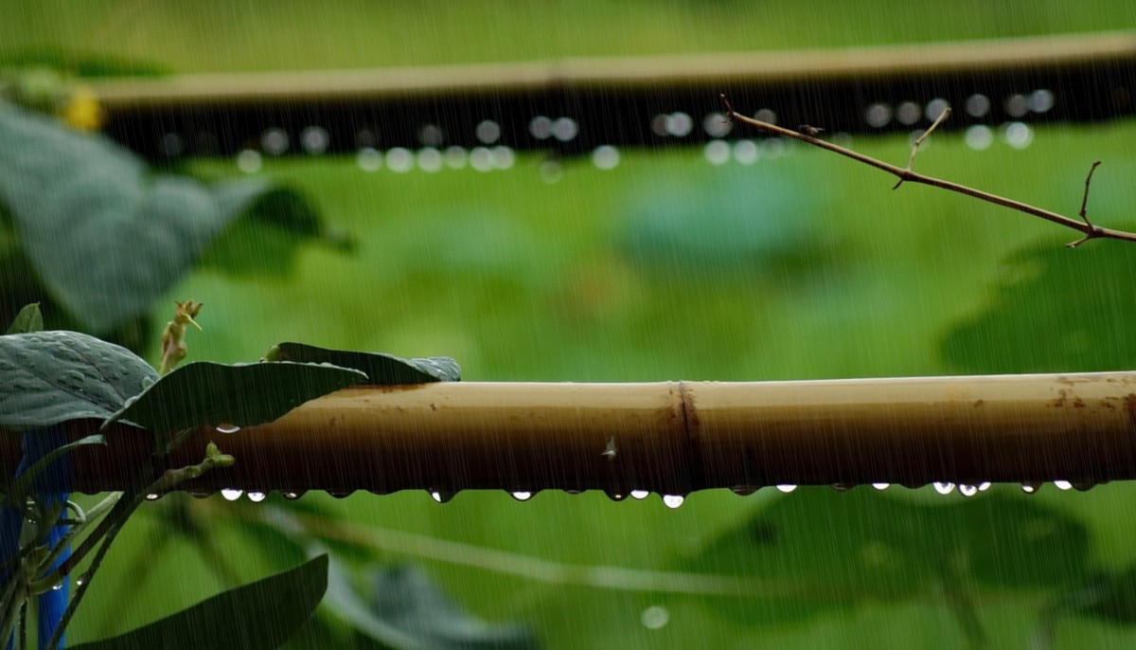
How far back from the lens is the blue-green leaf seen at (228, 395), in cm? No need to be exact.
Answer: 64cm from the camera.
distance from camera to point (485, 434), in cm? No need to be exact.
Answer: Close to 70cm.
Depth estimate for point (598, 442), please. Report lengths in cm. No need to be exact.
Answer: 70cm.
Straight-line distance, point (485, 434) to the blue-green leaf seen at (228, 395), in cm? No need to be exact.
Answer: ~11cm
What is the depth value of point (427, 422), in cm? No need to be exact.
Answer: 70cm from the camera.
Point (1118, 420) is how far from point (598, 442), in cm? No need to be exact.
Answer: Just about 21cm.
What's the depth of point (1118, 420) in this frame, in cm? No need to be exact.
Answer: Looks like 70cm.
